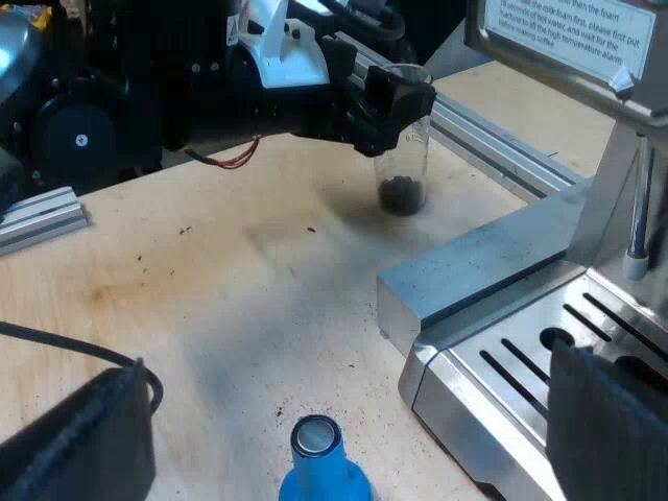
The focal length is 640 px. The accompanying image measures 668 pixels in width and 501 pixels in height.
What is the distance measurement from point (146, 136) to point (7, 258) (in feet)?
0.906

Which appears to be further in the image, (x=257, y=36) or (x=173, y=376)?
(x=173, y=376)

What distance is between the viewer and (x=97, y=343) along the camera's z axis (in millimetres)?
452

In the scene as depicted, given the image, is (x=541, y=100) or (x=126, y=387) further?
(x=541, y=100)

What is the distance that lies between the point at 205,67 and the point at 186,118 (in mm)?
30

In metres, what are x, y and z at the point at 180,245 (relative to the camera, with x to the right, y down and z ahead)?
(-0.135, -0.013, 0.528)

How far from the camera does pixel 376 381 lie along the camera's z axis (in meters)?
0.412

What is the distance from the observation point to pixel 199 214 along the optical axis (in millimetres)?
558

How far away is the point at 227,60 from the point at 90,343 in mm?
219

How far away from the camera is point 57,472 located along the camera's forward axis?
0.237 ft

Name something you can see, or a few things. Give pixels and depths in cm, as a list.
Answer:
- espresso machine [492, 276]: 40.6 cm
- blue tamper [318, 464]: 29.9 cm

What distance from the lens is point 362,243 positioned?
516mm

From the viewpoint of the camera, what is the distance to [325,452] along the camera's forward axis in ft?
0.977

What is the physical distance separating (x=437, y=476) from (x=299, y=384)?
106 millimetres

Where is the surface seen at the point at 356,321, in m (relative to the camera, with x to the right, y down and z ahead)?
(0.009, 0.043, 0.453)

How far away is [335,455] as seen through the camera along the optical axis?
0.301 meters

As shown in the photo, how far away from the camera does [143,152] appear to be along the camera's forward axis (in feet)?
1.069

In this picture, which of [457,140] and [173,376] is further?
[457,140]
